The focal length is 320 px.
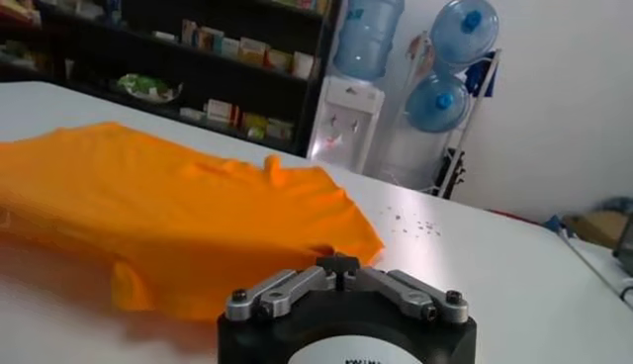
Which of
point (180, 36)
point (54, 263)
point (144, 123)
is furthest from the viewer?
point (180, 36)

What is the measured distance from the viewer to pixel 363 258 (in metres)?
0.405

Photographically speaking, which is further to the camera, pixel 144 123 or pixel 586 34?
pixel 586 34

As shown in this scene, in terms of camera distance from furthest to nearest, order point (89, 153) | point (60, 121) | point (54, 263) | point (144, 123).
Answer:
point (144, 123) > point (60, 121) > point (89, 153) > point (54, 263)

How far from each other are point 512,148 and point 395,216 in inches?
65.75

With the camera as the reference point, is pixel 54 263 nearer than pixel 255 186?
Yes

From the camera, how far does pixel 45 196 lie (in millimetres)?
365

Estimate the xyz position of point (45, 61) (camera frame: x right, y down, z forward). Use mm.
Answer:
(-1733, -765, 2023)

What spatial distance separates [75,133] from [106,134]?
0.142 feet

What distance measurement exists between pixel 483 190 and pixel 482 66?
82.9 cm

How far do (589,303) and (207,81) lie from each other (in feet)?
6.642

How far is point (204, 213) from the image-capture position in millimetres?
417

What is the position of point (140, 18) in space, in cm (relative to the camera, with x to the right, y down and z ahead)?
(-107.4, -98.8, 192.2)

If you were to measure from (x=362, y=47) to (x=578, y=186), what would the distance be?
1.517m

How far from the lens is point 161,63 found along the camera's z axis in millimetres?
1983

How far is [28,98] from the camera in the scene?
2.111ft

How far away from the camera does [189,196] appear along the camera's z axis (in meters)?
0.445

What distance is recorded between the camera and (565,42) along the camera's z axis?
1639 millimetres

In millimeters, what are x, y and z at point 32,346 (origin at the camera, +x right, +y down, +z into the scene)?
(-202, 114, 227)

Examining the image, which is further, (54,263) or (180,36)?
(180,36)

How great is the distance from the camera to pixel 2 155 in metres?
0.426

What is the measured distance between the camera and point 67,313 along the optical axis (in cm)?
25.5

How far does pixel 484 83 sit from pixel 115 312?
159.1cm
